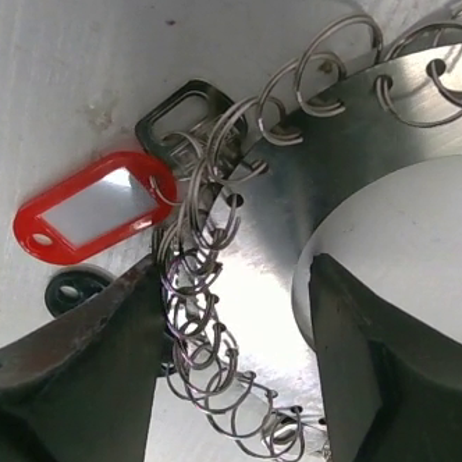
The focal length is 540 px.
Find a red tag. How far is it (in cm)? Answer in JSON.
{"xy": [109, 201], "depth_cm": 14.0}
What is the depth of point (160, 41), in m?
0.118
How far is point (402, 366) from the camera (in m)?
0.074
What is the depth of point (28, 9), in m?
0.114
